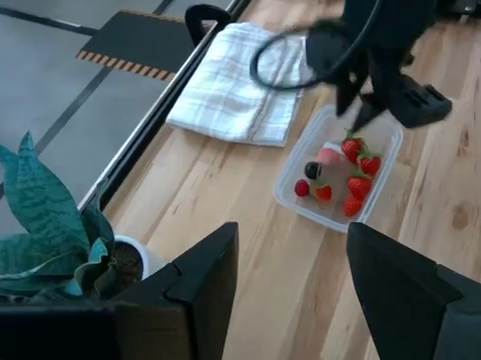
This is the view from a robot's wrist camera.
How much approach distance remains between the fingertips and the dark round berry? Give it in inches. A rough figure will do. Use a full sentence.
Moving straight along its axis, the tool tip reaches the level of the dark round berry after 14 in.
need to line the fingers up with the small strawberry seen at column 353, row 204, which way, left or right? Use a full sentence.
Horizontally, the small strawberry seen at column 353, row 204 is offset from the gripper to the right.
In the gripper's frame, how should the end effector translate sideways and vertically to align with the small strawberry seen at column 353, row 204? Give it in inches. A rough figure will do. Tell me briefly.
Go 4 in right and 5 in down.
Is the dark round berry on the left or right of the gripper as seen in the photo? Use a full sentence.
The lateral correction needed for the dark round berry is to the right.
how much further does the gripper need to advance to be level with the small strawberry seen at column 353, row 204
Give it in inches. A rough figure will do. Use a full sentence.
Moving straight along its axis, the tool tip reaches the level of the small strawberry seen at column 353, row 204 after 11 in.
